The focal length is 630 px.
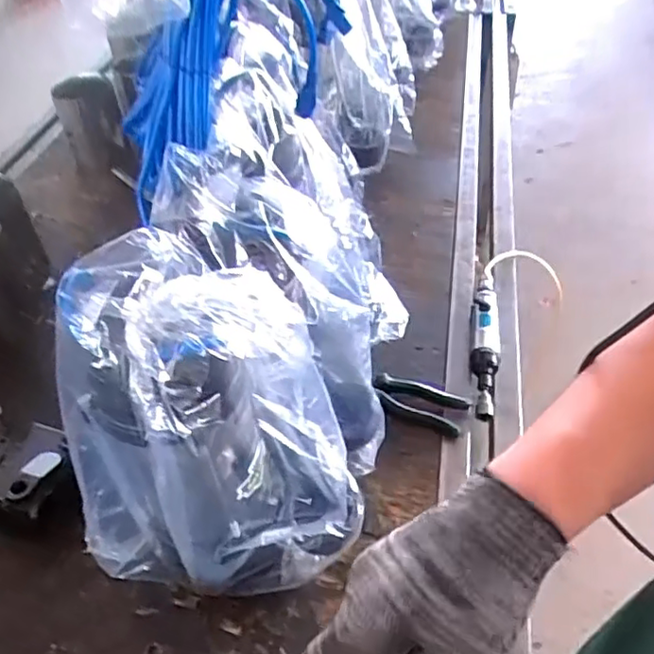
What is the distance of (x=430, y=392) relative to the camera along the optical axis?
0.841 metres

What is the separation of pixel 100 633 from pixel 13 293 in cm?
55.7

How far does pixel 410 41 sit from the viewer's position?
1.645 metres

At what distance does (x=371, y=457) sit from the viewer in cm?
75.8

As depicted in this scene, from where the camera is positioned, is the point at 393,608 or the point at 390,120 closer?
the point at 393,608

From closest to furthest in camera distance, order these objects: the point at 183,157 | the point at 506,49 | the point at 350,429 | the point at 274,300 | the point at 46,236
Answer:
the point at 274,300 < the point at 183,157 < the point at 350,429 < the point at 46,236 < the point at 506,49

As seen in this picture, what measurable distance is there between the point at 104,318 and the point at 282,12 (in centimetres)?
73.9

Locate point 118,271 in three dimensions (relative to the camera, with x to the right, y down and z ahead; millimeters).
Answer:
(-148, -39, 449)

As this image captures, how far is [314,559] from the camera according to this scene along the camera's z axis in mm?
651

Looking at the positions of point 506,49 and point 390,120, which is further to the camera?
point 506,49

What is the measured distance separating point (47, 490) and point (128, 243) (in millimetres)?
398

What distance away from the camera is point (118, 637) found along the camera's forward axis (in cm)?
65.8

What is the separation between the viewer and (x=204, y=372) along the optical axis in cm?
46.2

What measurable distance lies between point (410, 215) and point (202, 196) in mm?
698

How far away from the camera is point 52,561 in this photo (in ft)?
2.371

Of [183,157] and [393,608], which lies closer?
[393,608]

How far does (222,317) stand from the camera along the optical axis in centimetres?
48.3

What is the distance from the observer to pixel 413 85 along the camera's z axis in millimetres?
1538

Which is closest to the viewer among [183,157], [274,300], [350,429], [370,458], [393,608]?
[393,608]

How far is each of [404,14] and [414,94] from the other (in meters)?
0.280

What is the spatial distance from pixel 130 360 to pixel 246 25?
585mm

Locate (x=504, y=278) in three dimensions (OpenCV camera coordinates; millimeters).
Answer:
(285, -78, 1015)

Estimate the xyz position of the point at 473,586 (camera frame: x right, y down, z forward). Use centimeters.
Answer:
(7.4, 13.1, 31.9)
